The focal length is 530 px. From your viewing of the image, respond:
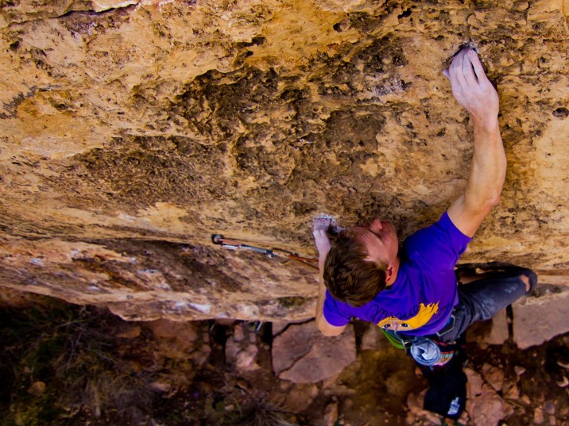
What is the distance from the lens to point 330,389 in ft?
13.8

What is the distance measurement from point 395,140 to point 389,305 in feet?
2.73

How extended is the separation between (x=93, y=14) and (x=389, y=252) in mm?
1296

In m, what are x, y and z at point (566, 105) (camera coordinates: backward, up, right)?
(-1.57, 0.33, 0.87)

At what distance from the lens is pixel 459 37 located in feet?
4.79

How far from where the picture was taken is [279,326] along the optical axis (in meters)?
4.27

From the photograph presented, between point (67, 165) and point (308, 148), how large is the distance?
2.73ft

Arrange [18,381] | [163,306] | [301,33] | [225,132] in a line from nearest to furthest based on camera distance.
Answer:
[301,33]
[225,132]
[163,306]
[18,381]

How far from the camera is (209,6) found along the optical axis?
52.7 inches

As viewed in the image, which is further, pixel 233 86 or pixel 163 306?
pixel 163 306

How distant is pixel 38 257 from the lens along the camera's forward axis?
2.82m

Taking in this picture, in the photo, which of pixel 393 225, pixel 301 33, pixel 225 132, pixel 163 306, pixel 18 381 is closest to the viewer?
pixel 301 33

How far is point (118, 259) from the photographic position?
2.79m

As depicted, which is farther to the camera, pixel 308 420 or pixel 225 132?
pixel 308 420

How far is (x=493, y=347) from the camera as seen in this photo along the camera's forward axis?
12.9ft

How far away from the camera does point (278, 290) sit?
3.07 m

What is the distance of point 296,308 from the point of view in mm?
3518

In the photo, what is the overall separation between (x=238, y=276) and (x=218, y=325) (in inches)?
63.5

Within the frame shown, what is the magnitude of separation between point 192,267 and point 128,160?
1099 millimetres

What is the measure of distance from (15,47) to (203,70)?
18.6 inches

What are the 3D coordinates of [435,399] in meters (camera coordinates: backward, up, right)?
(-3.76, -1.35, 1.09)

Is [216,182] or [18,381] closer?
[216,182]

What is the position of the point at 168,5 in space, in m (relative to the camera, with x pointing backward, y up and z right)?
(-1.33, 0.51, -0.29)
